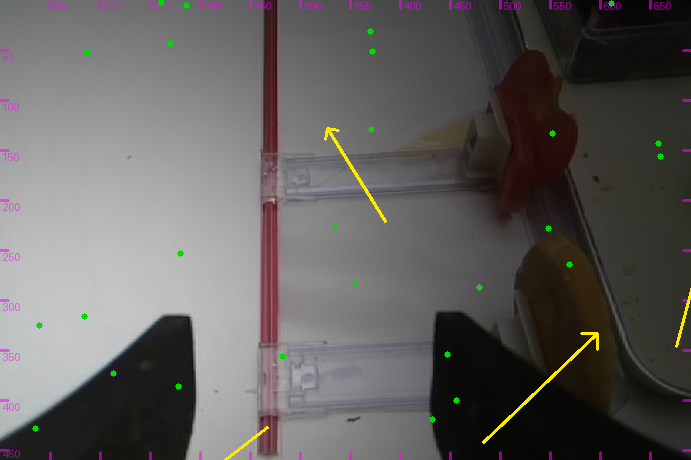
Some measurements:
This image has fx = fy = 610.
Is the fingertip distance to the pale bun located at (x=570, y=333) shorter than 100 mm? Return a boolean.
false
